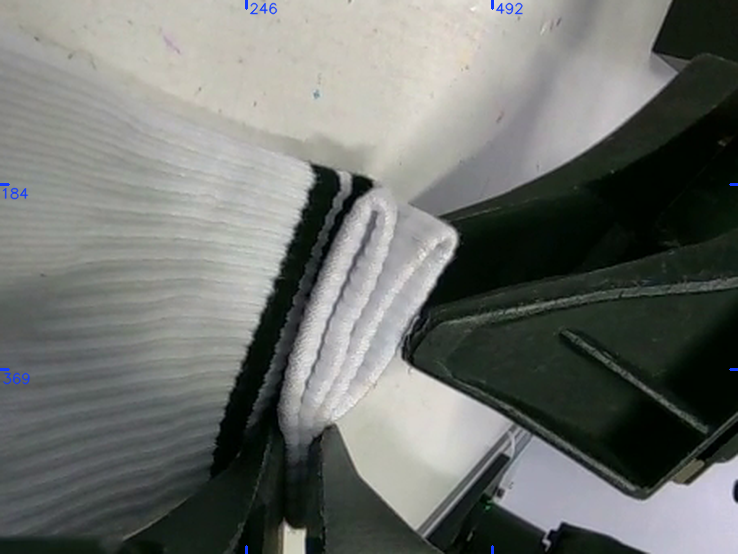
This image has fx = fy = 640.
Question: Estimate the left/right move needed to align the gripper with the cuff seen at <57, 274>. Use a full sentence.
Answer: For the fingers to line up with the cuff seen at <57, 274>, the hand should shift 0.030 meters left.

